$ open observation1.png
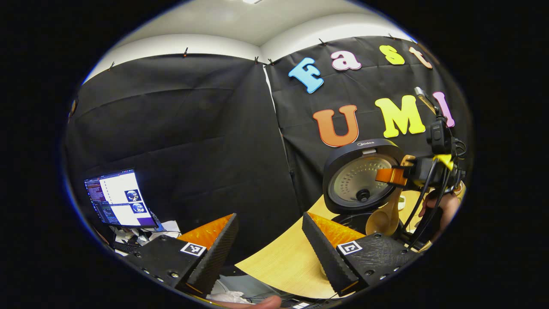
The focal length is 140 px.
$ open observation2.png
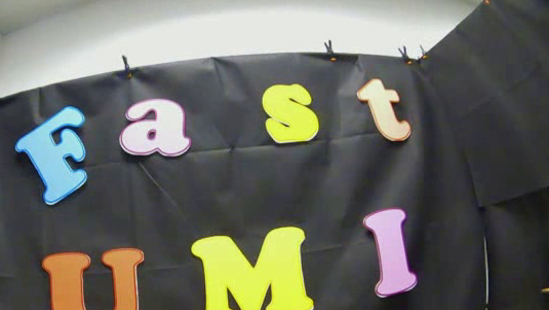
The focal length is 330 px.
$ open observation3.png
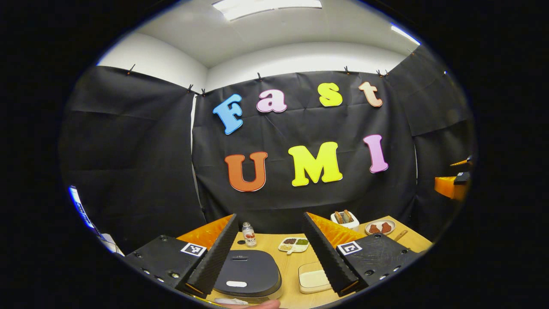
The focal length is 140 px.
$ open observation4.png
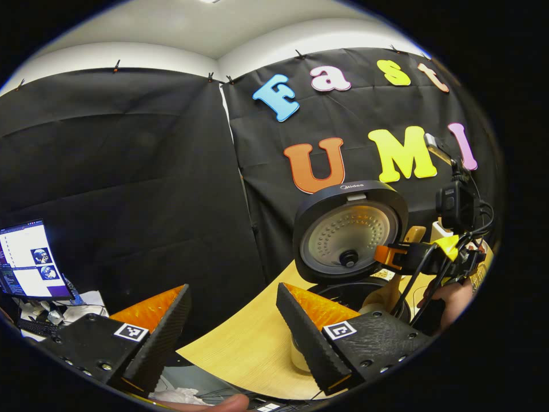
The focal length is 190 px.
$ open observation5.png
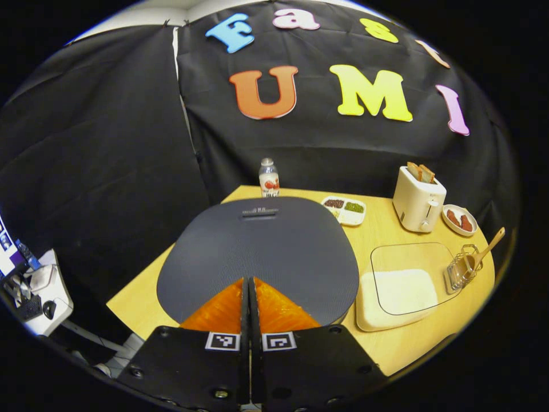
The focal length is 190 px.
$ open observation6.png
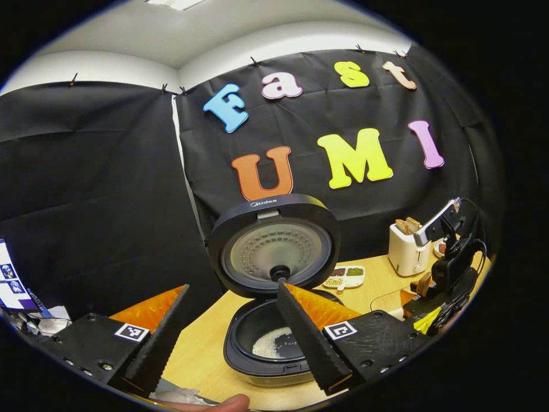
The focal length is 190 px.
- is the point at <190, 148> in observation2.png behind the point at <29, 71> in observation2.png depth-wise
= no
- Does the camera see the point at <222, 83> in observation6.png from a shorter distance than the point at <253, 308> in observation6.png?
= no
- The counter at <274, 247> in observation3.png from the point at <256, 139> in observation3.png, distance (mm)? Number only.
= 768
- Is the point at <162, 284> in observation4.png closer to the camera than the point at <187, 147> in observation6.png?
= yes
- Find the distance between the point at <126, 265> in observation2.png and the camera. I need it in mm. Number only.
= 770
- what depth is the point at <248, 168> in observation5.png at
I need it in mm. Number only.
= 750
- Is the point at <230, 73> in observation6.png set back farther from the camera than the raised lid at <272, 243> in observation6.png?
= yes
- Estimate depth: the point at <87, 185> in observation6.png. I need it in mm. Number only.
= 431
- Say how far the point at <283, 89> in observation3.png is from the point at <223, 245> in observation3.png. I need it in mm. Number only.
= 1107
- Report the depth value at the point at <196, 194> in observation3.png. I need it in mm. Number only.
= 914
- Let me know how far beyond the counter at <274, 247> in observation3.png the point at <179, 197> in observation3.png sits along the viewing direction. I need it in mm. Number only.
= 227
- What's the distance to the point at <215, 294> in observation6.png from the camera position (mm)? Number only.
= 969
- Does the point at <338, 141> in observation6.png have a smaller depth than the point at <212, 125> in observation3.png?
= yes
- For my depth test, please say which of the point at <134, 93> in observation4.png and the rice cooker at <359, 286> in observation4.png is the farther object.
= point at <134, 93> in observation4.png
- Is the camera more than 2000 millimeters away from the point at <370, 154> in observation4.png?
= no
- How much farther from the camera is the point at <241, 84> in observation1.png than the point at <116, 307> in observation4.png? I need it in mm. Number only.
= 427
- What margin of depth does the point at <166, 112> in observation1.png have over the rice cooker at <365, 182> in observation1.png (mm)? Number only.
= 240
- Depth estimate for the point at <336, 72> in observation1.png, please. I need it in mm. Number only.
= 730
